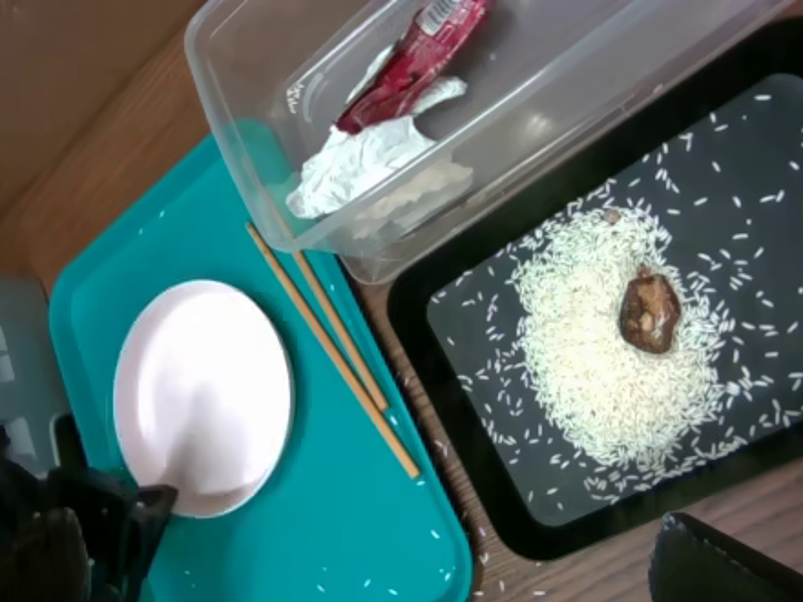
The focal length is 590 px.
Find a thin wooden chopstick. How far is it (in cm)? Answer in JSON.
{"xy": [274, 267], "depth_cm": 46.1}
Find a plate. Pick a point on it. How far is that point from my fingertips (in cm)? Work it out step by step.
Where the fingertips would meet: pixel (364, 543), depth ≈ 9.5 cm
Plate: pixel (201, 402), depth ≈ 48.4 cm
Ahead = object depth - fingertip depth = 48.4 - 9.5 = 38.9 cm
Right of the fingertips ≈ -13.3 cm
Down from the fingertips ≈ 2.8 cm
Total distance = √(ahead² + right² + down²) = √(38.9² + (-13.3)² + 2.8²) = 41.2 cm
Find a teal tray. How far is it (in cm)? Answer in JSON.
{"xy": [327, 573], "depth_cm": 41.8}
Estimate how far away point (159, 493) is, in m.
0.445
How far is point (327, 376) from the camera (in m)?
0.432
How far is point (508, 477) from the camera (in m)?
0.365
